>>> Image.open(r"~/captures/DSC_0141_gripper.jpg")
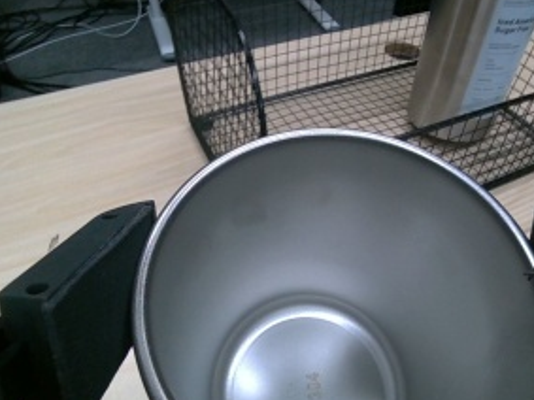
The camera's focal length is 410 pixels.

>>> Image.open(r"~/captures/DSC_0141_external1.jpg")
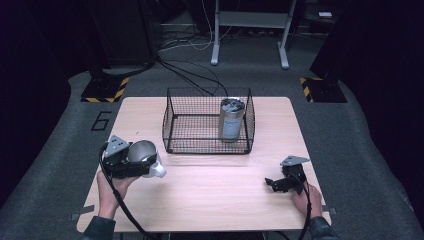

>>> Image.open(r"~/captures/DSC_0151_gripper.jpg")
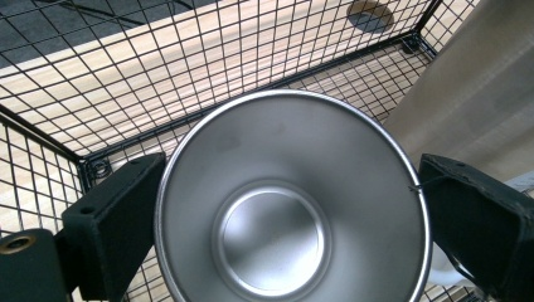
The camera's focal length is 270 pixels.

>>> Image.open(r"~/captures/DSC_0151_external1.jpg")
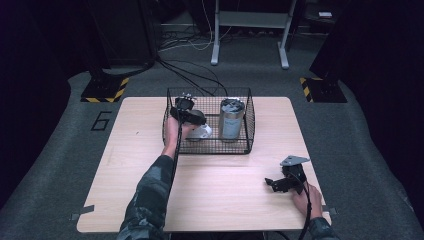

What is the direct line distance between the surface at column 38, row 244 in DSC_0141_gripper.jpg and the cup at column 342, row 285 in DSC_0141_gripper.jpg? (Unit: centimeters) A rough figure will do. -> 29 cm
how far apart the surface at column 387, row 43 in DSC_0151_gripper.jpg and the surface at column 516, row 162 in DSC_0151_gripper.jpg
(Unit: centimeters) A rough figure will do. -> 17 cm
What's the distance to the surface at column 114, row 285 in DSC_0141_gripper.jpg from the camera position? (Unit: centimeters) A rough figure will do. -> 8 cm
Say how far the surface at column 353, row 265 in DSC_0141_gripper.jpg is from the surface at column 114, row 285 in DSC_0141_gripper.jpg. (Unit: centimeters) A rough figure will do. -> 6 cm
